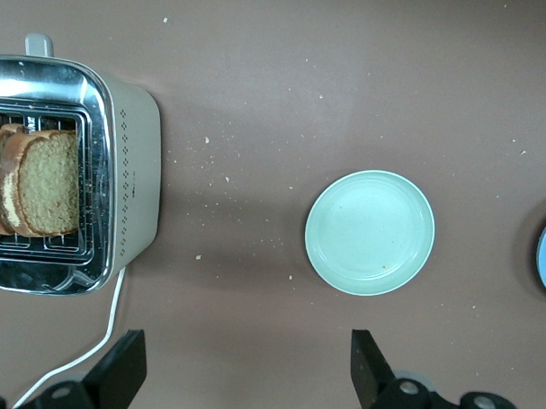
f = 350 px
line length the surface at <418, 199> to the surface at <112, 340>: 549 mm
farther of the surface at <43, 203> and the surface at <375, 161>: The surface at <375, 161>
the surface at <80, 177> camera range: 353 mm
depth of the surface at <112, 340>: 583 mm
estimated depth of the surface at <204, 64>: 505 mm
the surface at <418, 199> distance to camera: 531 mm
